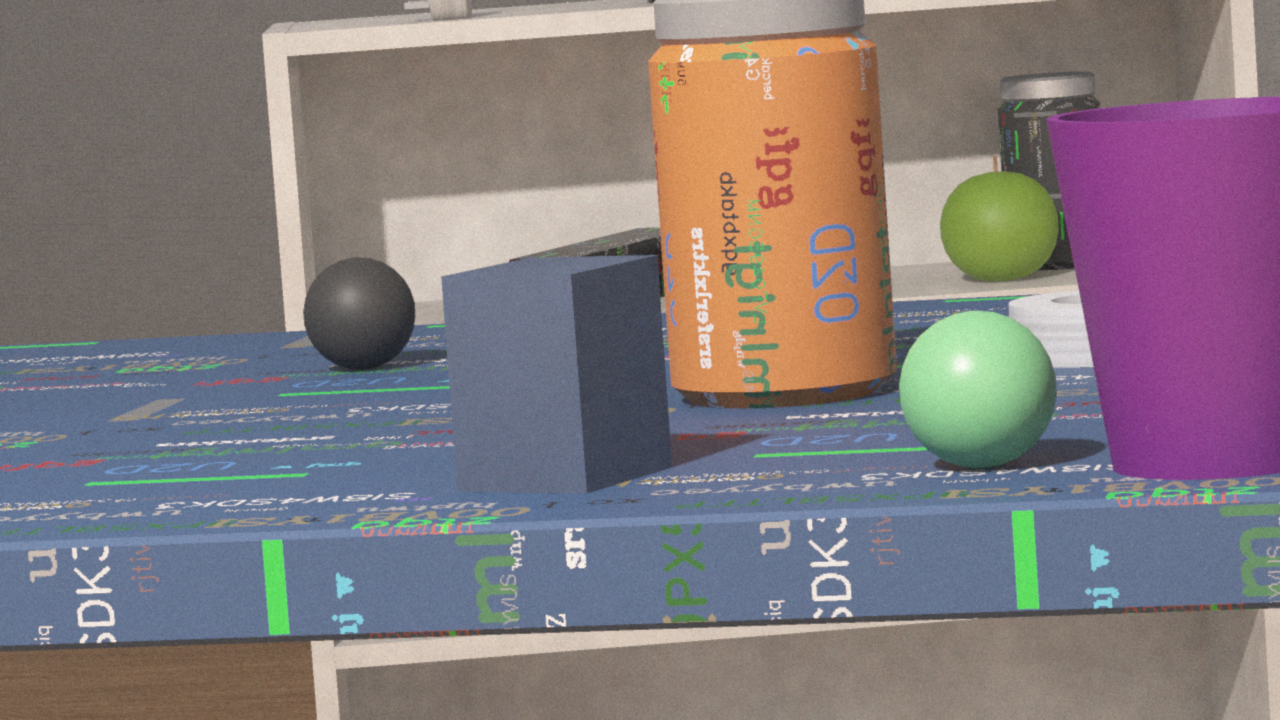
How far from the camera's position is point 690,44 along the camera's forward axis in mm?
1348

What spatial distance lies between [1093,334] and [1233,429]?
47mm

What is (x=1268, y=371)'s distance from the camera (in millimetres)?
1132

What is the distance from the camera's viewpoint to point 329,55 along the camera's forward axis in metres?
2.90

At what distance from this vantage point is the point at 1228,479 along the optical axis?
1135 millimetres

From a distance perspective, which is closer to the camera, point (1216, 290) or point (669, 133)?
point (1216, 290)

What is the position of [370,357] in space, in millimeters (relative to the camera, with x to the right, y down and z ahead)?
(-95, -1, 1530)

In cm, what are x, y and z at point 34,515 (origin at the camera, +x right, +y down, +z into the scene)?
(-17.1, 4.4, 122.8)

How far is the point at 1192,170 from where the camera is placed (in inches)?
44.03

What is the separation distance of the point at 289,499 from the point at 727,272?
7.34 inches

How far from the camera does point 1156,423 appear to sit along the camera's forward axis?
1140mm

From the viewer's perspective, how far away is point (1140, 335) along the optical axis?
1136 millimetres

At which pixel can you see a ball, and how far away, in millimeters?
(978, 389), 1166 millimeters

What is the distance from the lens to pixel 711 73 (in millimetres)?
1339

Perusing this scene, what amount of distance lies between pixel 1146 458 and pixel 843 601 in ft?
0.29

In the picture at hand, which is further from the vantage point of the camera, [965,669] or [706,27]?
[965,669]

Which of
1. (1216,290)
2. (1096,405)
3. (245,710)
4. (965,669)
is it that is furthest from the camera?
(245,710)

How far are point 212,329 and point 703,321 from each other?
4.34 meters
